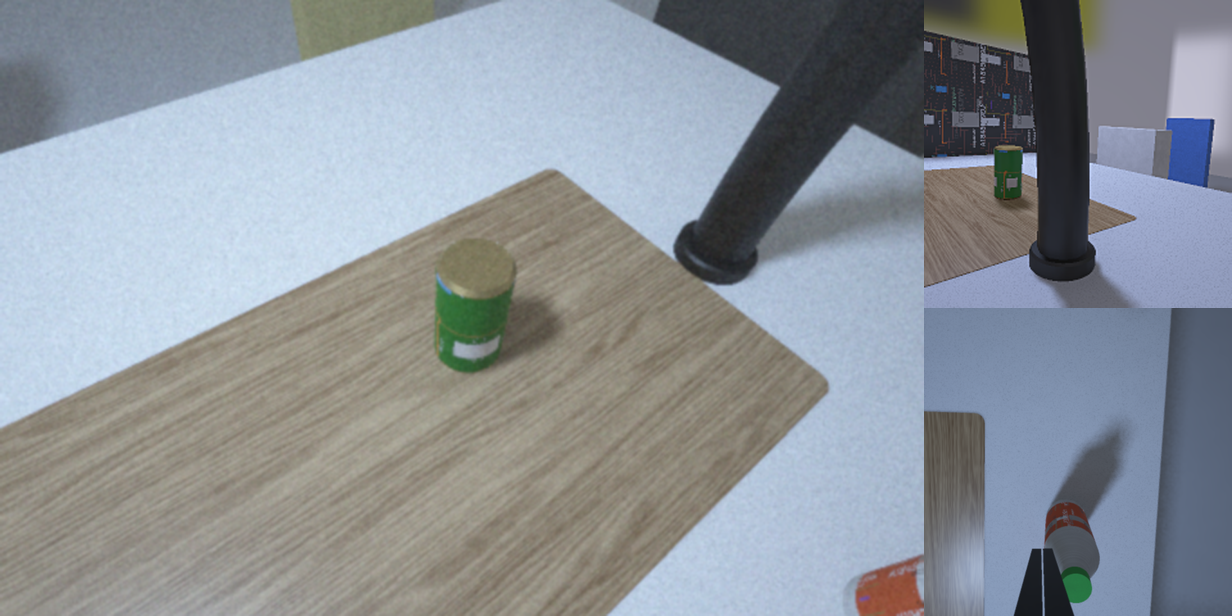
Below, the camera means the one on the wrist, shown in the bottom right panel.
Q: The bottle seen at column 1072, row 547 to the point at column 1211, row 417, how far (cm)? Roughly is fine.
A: 96 centimetres
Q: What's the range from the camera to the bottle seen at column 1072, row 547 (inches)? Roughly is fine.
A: 12 inches
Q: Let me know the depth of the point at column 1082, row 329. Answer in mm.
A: 415 millimetres
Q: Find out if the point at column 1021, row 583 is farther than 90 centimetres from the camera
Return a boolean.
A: False
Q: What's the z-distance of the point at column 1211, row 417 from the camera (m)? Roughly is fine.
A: 1.09 metres
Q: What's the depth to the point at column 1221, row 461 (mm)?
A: 1120 millimetres
